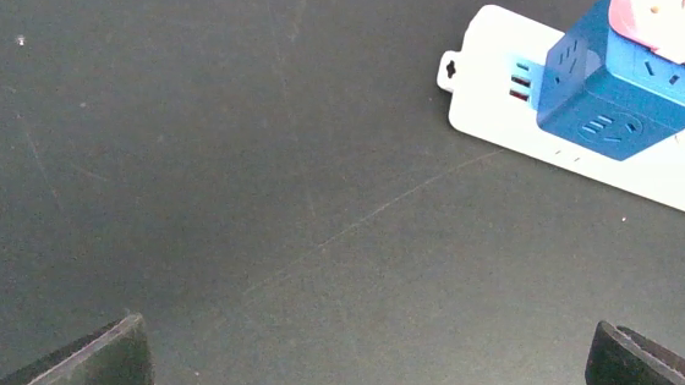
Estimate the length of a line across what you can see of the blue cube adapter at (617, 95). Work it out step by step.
True size ~ 7.5 cm
Edge pixels: (556, 44), (666, 136)
Size in the image = sqrt((666 - 556)**2 + (136 - 44)**2) = 143 px
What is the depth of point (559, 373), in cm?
25.3
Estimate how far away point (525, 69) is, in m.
0.28
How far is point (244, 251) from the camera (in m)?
0.24
